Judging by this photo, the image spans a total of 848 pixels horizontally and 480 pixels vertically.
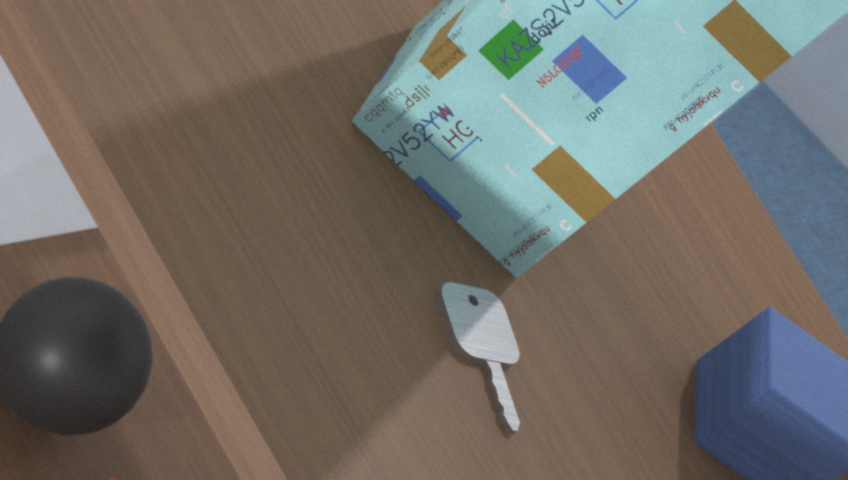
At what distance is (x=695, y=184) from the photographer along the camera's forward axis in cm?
93.8

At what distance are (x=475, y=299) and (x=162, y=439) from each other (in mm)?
275

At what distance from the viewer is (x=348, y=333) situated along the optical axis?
763 mm

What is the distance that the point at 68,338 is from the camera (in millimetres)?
971

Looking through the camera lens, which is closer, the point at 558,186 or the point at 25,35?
the point at 25,35

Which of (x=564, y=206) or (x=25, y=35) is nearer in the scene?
(x=25, y=35)

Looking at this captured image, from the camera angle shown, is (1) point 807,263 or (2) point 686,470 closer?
(2) point 686,470

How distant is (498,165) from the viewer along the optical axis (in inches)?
32.04

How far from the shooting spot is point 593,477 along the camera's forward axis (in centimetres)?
80.3

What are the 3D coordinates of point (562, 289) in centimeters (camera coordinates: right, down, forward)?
(4.3, 1.5, 84.7)

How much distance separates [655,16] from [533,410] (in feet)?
0.398

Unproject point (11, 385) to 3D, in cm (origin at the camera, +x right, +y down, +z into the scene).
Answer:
(-14.8, 5.2, 98.1)

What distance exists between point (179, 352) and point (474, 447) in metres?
0.095

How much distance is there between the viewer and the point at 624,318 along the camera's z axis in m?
0.862

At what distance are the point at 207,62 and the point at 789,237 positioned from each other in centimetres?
270.2

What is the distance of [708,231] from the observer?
926 mm

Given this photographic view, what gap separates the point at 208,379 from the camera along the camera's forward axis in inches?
28.47
